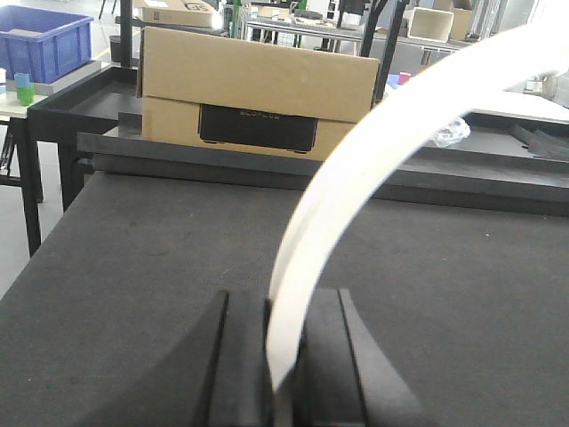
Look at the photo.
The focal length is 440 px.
Q1. What's nearer the camera in this picture, the blue bin located at (44, 40) or pixel (75, 329)? Tell me briefly.
A1. Going with pixel (75, 329).

Q2. What distance is the slim white curved PVC pipe located at (364, 151) from the camera at? Tell me briefly.
A2. About 8.5 centimeters.

Q3. How much distance separates the camera from pixel (381, 115)? Tell me briefly.
A3. Close to 8.8 centimeters.

Q4. For the cardboard box located at (259, 93) and pixel (154, 380), whose distance to the camera is larger? Answer in a sentence.
A4. The cardboard box located at (259, 93) is the farther one.

Q5. What is the Euclidean distance between pixel (345, 238) and the blue bin located at (44, 40)? Tell me briefly.
A5. About 110.1 centimeters apart.

